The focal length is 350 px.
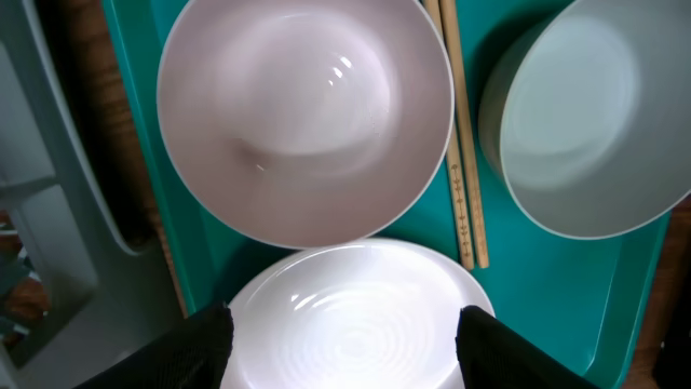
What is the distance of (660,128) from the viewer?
190 millimetres

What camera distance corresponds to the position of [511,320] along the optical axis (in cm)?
25.3

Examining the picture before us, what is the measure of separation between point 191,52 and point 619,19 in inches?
7.95

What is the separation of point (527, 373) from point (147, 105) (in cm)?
18.1

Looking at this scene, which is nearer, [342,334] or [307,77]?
[307,77]

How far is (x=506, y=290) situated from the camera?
0.796ft

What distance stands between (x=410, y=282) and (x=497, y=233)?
0.210ft

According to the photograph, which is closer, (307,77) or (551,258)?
(307,77)

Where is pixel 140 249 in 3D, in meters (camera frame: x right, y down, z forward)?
(-0.108, 0.028, 0.184)

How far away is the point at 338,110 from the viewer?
185mm

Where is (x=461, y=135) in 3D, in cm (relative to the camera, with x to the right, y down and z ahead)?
(6.4, -3.4, 19.5)

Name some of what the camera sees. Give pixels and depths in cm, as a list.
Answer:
- pink bowl [302,108]: 18.3 cm
- white plate [356,313]: 23.5 cm

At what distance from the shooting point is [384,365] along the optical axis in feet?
0.84

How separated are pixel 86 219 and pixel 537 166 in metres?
0.23

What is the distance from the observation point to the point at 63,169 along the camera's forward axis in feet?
0.46

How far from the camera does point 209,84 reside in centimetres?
15.6

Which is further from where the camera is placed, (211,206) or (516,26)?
(516,26)

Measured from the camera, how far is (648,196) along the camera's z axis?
7.36 inches
